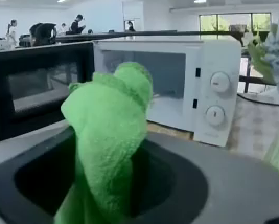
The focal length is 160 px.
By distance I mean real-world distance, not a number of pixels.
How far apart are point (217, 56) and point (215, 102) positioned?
0.337 ft

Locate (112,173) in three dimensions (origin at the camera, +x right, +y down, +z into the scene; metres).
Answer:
(-0.014, 0.035, 0.094)

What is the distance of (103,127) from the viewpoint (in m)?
0.09

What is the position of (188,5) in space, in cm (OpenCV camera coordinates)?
(221.0, -397.1, 540.1)

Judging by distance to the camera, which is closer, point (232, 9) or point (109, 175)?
point (109, 175)

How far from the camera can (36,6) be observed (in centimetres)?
369.2

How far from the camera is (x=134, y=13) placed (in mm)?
5073

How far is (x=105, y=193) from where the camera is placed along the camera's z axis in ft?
0.32

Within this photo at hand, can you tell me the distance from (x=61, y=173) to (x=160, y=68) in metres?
0.61

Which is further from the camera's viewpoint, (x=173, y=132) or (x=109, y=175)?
(x=173, y=132)

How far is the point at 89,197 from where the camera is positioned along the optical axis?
0.10 m

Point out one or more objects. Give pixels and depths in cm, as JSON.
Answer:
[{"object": "cloth", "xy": [106, 137], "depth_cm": 9.1}]

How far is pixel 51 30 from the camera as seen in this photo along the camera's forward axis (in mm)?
1181

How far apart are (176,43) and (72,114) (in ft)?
1.11

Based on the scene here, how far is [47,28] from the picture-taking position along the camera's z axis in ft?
3.70

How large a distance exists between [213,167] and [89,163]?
0.06 metres

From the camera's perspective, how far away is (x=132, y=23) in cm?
526.5

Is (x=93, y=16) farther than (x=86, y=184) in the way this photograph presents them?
Yes
